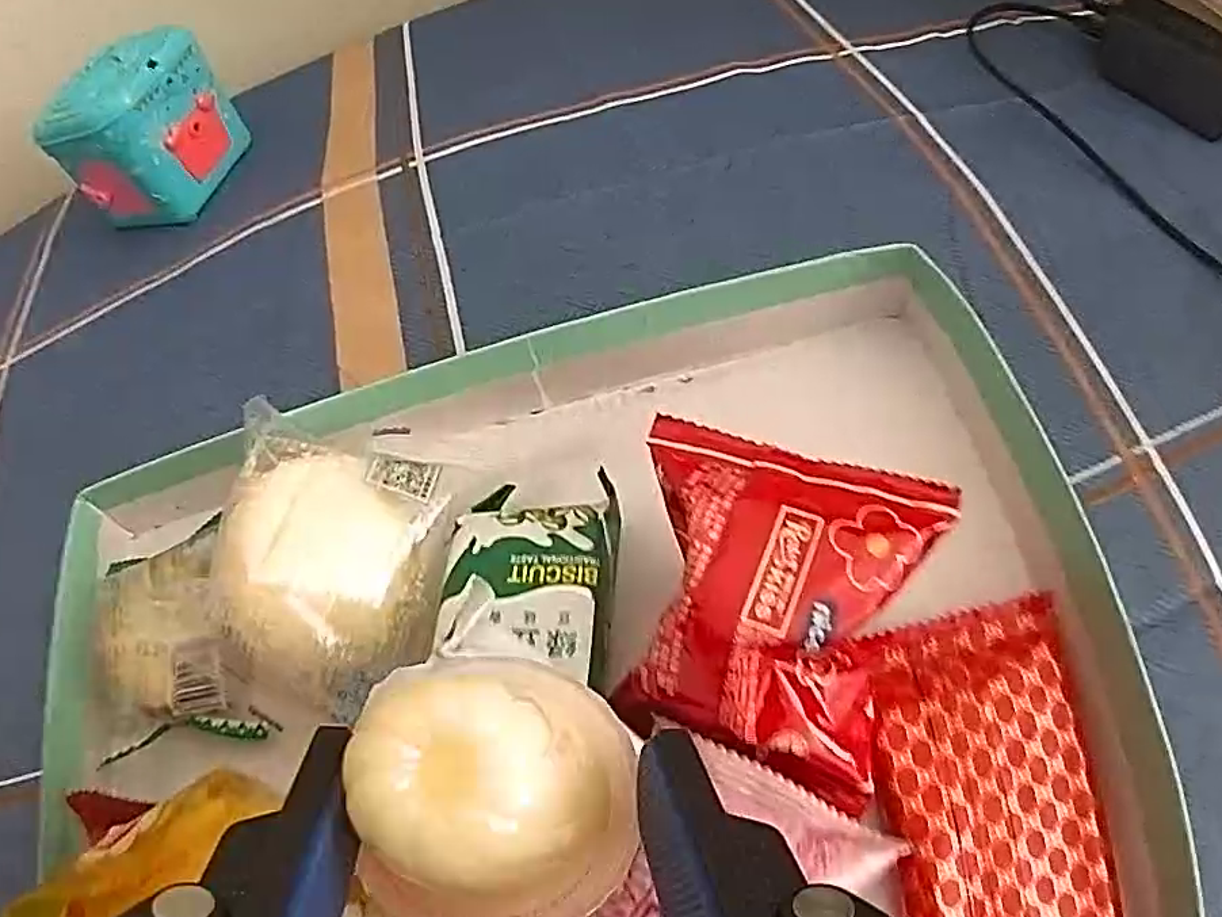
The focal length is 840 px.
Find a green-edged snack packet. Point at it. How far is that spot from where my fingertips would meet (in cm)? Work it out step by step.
Where the fingertips would meet: pixel (498, 758), depth ≈ 12.9 cm
Green-edged snack packet: pixel (526, 568), depth ≈ 20.6 cm
Ahead = object depth − fingertip depth = 20.6 − 12.9 = 7.7 cm
Right of the fingertips ≈ 0.7 cm
Down from the fingertips ≈ -2.7 cm
Total distance = √(ahead² + right² + down²) = √(7.7² + 0.7² + (-2.7)²) = 8.2 cm
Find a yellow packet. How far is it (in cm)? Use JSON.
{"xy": [172, 843], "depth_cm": 16.0}
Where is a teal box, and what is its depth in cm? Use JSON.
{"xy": [141, 128], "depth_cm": 33.7}
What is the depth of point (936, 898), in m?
0.154
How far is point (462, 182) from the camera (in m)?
0.321
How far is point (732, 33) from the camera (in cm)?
32.8
